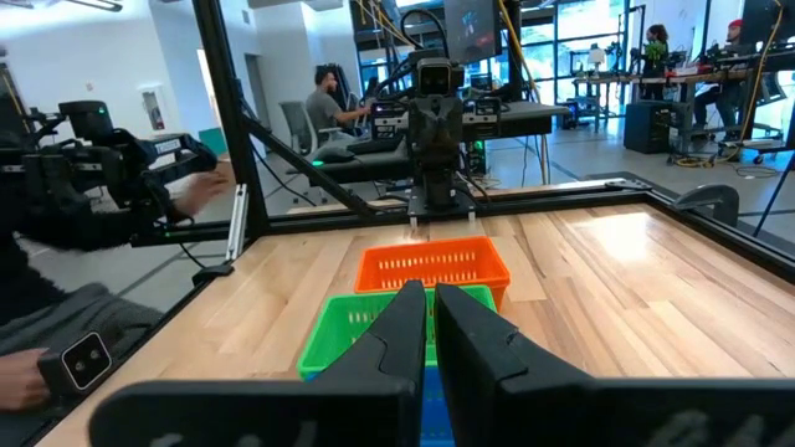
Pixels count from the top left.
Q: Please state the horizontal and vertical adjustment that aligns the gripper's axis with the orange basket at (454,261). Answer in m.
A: Right 0.062 m, down 0.161 m
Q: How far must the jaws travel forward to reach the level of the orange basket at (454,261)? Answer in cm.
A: Around 35.4 cm
